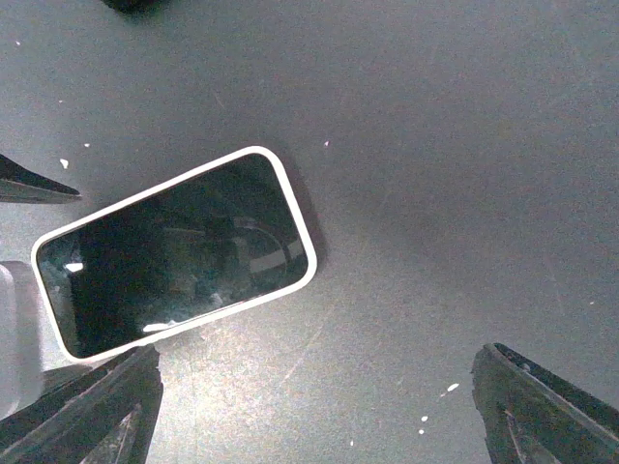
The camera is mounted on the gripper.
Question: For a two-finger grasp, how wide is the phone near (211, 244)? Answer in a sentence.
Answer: For the phone near (211, 244), the width is 3.0 in.

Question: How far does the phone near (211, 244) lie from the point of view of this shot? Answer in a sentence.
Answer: Looking through the camera, the phone near (211, 244) is about 7.8 in away.

